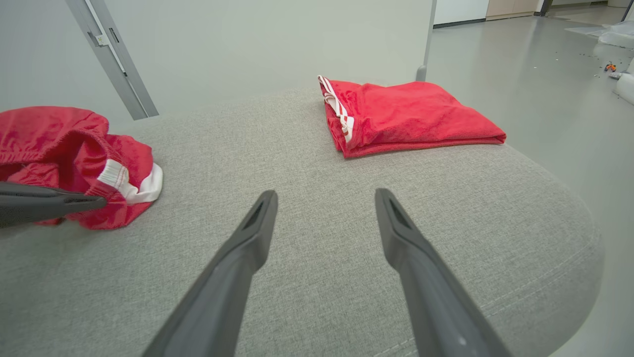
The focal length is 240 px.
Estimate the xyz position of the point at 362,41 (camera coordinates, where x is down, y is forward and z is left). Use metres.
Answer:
(-0.465, 0.827, -0.159)

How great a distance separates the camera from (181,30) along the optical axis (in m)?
0.645

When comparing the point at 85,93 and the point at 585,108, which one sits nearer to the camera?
the point at 85,93

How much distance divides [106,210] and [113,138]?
0.079 m

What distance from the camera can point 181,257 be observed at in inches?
7.70

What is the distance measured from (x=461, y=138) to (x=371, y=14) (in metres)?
0.694

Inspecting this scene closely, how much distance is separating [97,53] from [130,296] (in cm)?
73.6

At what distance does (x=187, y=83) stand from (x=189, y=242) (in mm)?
674

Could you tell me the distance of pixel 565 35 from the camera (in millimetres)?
2371

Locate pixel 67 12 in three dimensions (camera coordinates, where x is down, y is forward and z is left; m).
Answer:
(-0.398, 0.543, 0.598)

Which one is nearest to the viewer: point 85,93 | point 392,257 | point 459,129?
point 392,257

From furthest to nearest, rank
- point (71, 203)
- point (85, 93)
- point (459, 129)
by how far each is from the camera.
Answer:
point (85, 93), point (459, 129), point (71, 203)

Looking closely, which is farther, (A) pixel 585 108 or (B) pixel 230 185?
(A) pixel 585 108

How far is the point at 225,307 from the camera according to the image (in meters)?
0.061

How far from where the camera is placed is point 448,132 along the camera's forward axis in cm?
28.8

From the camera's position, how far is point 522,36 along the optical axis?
2452 mm

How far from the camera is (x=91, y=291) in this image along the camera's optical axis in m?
0.178

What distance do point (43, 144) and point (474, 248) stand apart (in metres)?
0.397

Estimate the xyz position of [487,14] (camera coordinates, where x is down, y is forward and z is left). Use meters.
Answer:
(-2.120, 3.047, -2.223)

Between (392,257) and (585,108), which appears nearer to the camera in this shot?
(392,257)

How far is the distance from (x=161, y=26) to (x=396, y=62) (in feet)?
2.519

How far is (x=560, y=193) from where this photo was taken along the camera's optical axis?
24.3cm

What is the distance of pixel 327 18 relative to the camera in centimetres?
75.1
